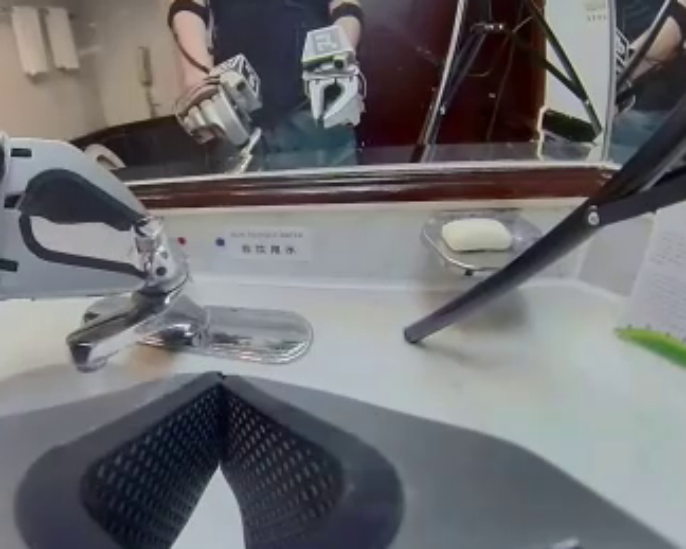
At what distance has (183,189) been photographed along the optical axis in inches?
12.42

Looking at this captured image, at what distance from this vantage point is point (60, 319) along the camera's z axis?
30.0 cm

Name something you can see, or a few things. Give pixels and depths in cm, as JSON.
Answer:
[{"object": "spout", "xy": [100, 342], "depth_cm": 17.7}]

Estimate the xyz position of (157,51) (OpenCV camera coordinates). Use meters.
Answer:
(-0.969, -1.255, 1.307)

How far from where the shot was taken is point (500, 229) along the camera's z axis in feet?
0.941

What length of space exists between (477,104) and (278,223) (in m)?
0.825

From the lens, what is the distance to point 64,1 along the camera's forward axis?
2.965ft

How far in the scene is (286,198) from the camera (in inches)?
12.56

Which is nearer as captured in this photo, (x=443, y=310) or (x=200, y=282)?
(x=443, y=310)

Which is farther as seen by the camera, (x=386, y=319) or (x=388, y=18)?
(x=388, y=18)

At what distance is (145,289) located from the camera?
0.243m

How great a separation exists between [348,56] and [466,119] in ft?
1.712

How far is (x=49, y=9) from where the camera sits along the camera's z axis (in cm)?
80.4

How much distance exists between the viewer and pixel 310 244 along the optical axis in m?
0.353

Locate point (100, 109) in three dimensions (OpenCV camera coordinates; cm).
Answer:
(-144.4, -100.7, 140.2)

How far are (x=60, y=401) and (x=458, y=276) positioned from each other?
1.389 ft

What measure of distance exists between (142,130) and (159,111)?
0.596 feet

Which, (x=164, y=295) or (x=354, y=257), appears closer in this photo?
(x=164, y=295)
